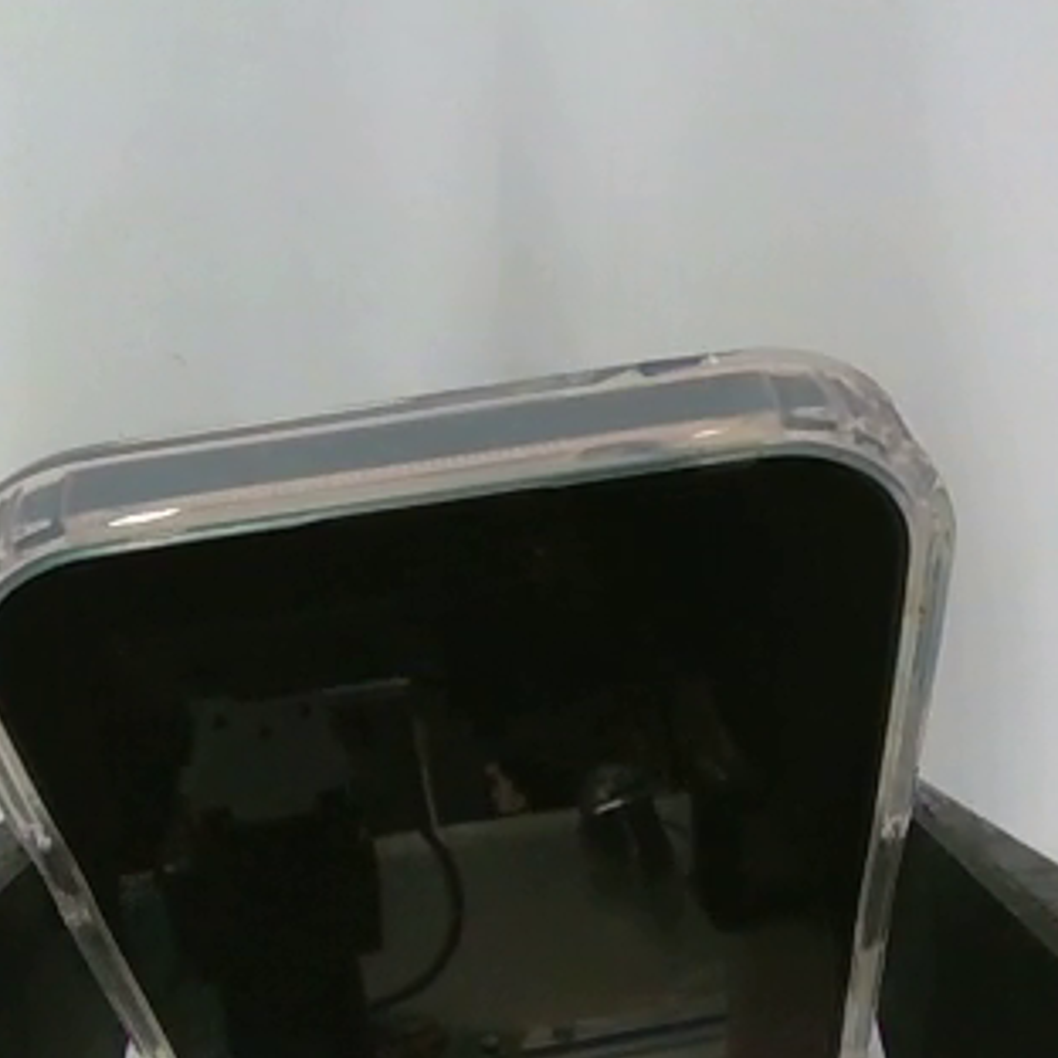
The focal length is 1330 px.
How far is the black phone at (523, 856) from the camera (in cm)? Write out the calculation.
Actual size ≈ 7.7 cm
Opposite edges: (65, 925), (913, 798)
Size in pixels = √((913 − 65)² + (925 − 798)²) = 857 px
Depth = focal length × actual size ÷ size in pixels = 1330 × 7.7 ÷ 857 = 11.9 cm
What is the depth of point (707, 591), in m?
0.104
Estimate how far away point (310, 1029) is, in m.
0.135
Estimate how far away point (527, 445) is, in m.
0.096
